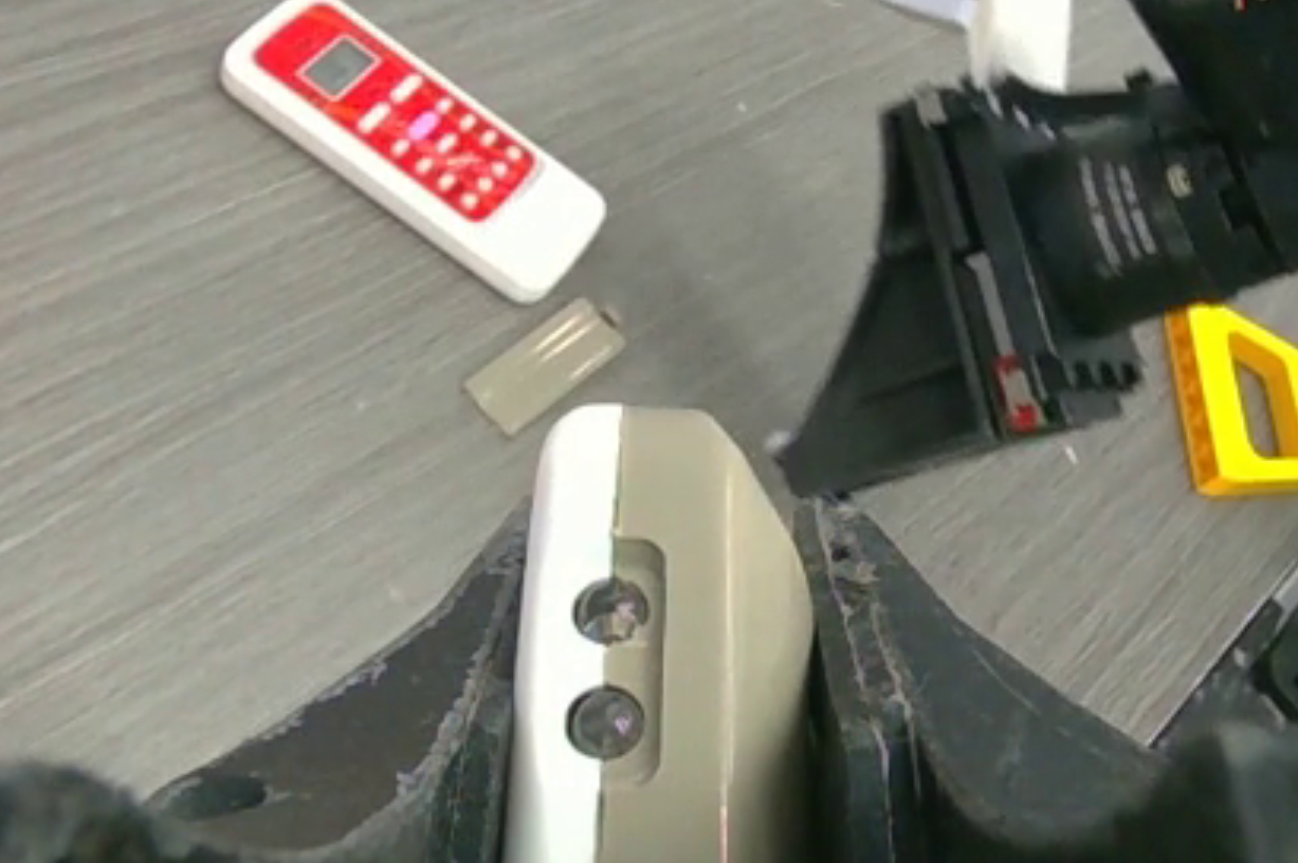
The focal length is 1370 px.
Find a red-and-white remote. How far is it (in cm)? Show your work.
Pixel: (337, 87)
Edge pixels: (255, 26), (575, 260)
Size in the image = √((575 − 255)² + (260 − 26)²) = 396 px
Real size ≈ 13.3 cm
Depth = focal length × real size ÷ size in the image = 1370 × 13.3 ÷ 396 = 46.0 cm
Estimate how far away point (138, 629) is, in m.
0.365
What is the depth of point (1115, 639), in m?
0.515
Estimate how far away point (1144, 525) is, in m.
0.551
